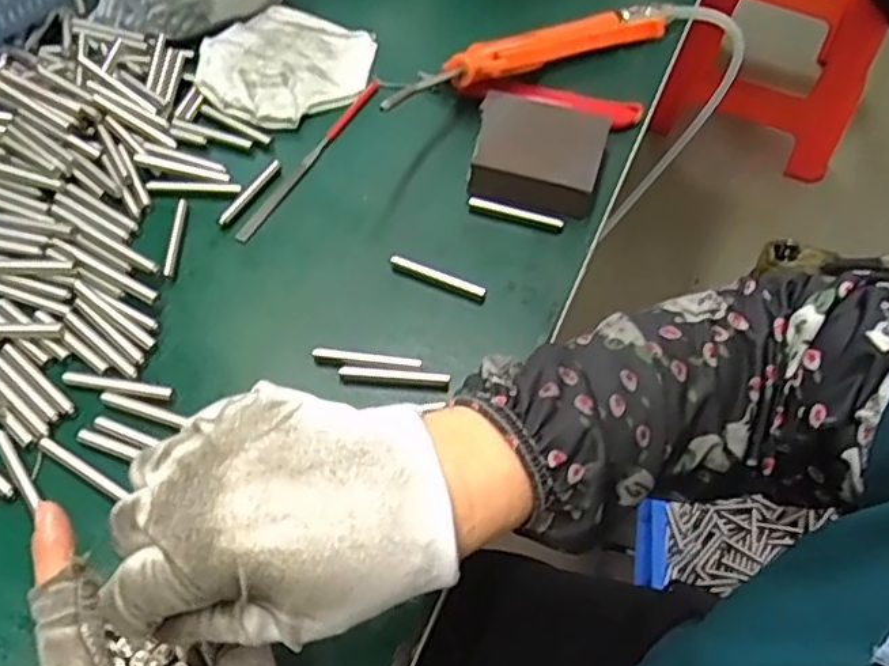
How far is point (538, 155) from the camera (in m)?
0.466
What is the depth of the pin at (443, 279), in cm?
43.8
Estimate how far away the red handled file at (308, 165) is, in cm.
49.0
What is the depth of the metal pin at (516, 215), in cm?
46.4
